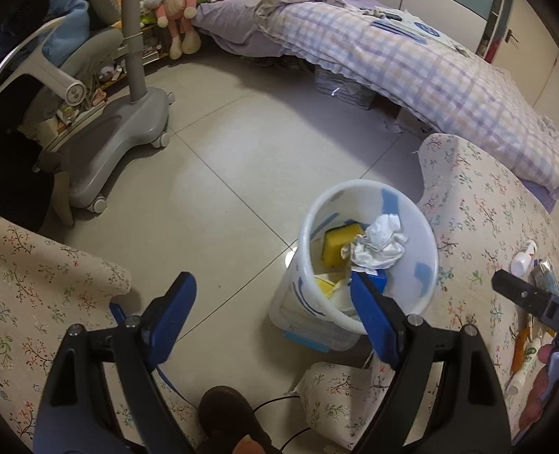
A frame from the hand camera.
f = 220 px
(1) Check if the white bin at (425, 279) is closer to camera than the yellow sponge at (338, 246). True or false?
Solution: true
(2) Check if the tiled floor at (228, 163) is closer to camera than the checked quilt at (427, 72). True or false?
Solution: false
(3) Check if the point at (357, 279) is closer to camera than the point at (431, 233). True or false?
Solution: true
